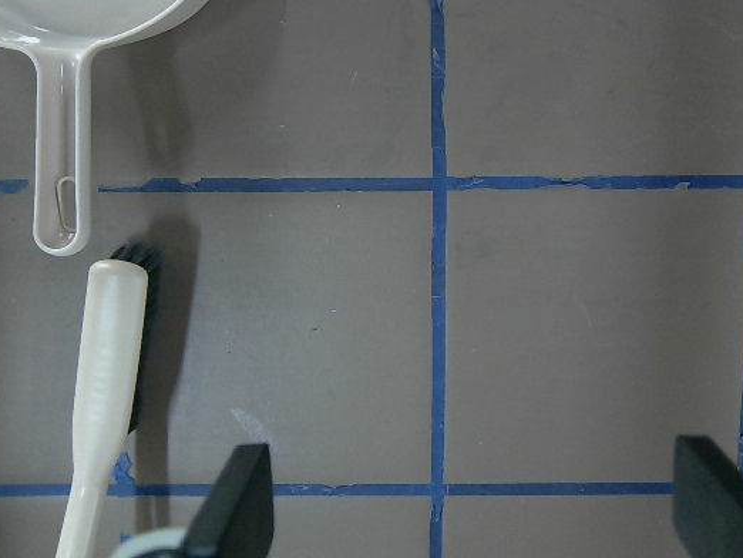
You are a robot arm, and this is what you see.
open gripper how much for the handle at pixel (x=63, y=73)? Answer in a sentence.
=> The width of the handle at pixel (x=63, y=73) is 3.2cm.
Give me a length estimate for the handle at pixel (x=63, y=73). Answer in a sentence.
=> The longest measurement of the handle at pixel (x=63, y=73) is around 12.4cm.
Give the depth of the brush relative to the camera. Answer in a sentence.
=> Measured from the camera, the brush is 44.2cm away.
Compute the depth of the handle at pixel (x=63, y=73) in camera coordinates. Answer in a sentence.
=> The handle at pixel (x=63, y=73) lies at roughly 40.5cm from the camera.
